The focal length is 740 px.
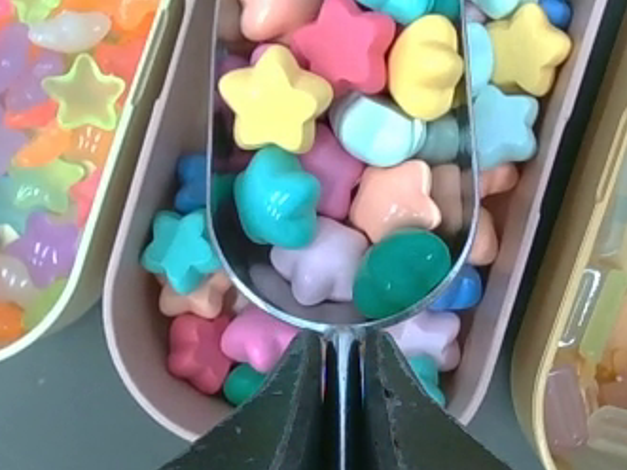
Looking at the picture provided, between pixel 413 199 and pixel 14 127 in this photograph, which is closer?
pixel 413 199

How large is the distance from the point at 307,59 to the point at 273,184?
3.2 cm

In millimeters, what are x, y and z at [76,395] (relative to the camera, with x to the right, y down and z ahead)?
(-75, 51, 239)

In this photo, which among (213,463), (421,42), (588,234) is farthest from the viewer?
(588,234)

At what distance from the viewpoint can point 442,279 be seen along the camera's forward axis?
0.162m

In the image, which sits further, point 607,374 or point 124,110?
point 607,374

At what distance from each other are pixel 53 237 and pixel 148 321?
4.0cm

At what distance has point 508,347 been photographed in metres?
0.228

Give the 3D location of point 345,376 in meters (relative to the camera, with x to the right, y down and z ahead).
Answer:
(0.005, 0.023, 0.119)

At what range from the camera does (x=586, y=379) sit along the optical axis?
0.699ft

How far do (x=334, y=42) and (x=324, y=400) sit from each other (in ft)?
0.288

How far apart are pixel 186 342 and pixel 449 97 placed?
0.101 m

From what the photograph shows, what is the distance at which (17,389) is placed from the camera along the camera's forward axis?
0.787 feet

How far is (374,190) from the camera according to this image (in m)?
0.172

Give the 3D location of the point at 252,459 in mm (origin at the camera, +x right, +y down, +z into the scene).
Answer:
(-7, 26, 85)

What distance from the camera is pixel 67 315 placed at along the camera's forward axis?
0.200m

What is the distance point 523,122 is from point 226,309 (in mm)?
99

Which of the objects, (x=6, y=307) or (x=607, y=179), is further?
(x=6, y=307)

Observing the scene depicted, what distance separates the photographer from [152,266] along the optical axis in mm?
203

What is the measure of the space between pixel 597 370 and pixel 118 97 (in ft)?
0.520

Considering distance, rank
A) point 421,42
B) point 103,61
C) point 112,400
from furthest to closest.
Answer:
point 112,400 > point 103,61 > point 421,42

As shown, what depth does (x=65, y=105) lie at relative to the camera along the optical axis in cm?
20.8

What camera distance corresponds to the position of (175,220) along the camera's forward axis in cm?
20.4
